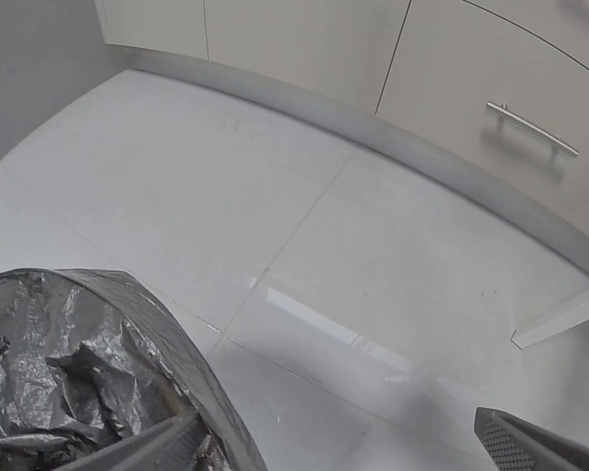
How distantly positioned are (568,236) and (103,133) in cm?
103.1

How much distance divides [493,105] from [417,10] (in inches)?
6.66

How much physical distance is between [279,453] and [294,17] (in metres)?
0.624

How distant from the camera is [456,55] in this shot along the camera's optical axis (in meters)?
0.330

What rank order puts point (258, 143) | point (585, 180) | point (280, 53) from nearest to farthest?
point (585, 180) < point (280, 53) < point (258, 143)

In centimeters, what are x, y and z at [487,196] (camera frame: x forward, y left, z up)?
(50.1, -38.6, 8.9)

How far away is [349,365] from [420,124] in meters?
0.393

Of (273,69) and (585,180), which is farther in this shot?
(273,69)

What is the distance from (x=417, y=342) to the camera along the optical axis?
1.173ft

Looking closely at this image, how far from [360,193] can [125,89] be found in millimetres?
704

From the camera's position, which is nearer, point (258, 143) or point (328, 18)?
point (328, 18)

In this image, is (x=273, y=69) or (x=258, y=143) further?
(x=258, y=143)

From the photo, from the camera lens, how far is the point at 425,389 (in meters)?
0.319

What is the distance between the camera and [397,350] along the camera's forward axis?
1.152 feet

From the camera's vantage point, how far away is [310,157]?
1.854 ft

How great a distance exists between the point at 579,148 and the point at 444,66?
235mm

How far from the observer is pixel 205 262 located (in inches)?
16.49

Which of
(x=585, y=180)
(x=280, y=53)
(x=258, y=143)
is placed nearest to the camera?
(x=585, y=180)

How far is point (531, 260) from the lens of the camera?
452mm

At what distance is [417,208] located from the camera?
50.5 centimetres

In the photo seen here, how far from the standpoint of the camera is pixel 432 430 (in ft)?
0.941

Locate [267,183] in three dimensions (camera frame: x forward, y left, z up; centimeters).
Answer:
(51.7, 4.8, 9.3)

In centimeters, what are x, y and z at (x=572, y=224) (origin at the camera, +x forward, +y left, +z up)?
(36.5, -48.4, 3.5)
